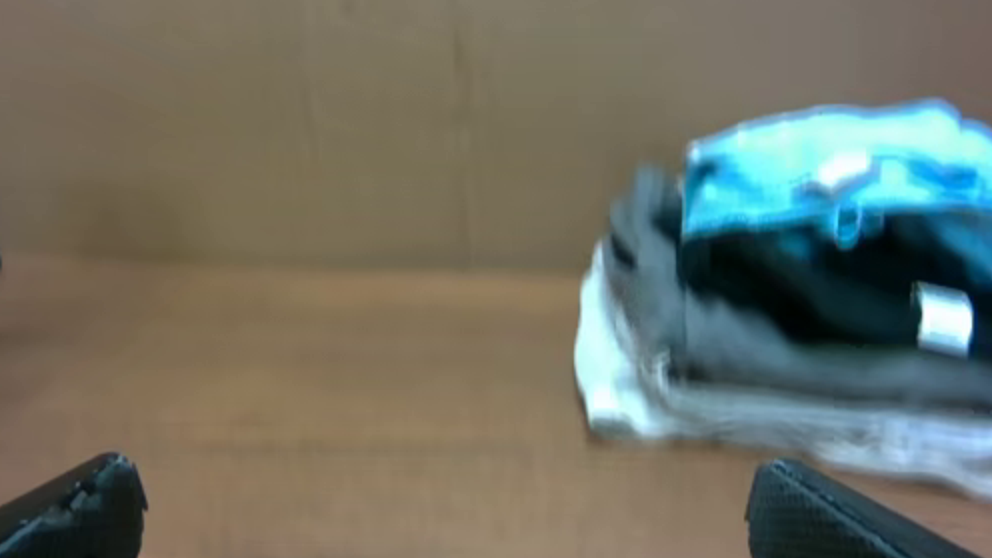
If the image is split into two equal columns numbered 0 and 1 from the left, which holds the little white tag near (945, 333), column 0 or column 1?
column 1
Would the little white tag near (945, 333) be in the half of this photo touching the neighbouring image if the neighbour went on the right?
yes
